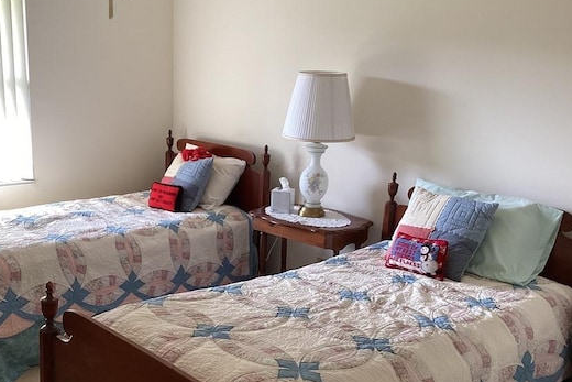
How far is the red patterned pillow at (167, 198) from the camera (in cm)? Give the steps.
Opposite edges: (149, 193), (181, 199)
Actual size ≈ 20.3 cm
Size in the image = √((181 − 149)² + (199 − 193)²) = 33 px
Focal length ≈ 630 px
Depth = focal length × actual size / size in the image = 630 × 20.3 / 33 = 387.5 cm
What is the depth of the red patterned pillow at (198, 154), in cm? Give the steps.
Opposite edges: (181, 155), (211, 153)
Actual size ≈ 19.5 cm
Size in the image = √((211 − 181)² + (155 − 153)²) = 30 px
Depth = focal length × actual size / size in the image = 630 × 19.5 / 30 = 409.5 cm
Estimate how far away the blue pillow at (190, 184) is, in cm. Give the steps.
Opposite edges: (203, 158), (180, 211)
Actual size ≈ 36.0 cm
Size in the image = √((203 − 180)² + (211 − 158)²) = 58 px
Depth = focal length × actual size / size in the image = 630 × 36.0 / 58 = 391.0 cm
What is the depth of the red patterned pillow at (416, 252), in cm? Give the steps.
Opposite edges: (387, 249), (446, 261)
Actual size ≈ 26.0 cm
Size in the image = √((446 − 387)² + (261 − 249)²) = 60 px
Depth = focal length × actual size / size in the image = 630 × 26.0 / 60 = 273.0 cm
